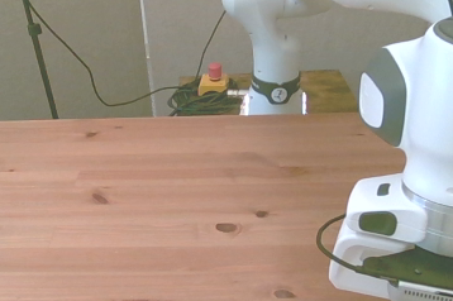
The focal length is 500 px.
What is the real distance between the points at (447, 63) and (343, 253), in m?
0.197
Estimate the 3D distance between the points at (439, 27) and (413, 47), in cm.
4.5
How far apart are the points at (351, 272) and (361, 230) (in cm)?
5.4
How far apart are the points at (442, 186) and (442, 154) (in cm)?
2.7
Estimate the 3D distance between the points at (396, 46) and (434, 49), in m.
0.084
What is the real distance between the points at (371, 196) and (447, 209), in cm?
6.8
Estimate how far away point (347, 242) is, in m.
0.456
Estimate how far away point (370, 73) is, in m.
0.448
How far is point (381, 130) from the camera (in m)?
0.439
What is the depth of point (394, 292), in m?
0.463
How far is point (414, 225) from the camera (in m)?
0.407
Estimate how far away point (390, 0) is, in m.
0.584
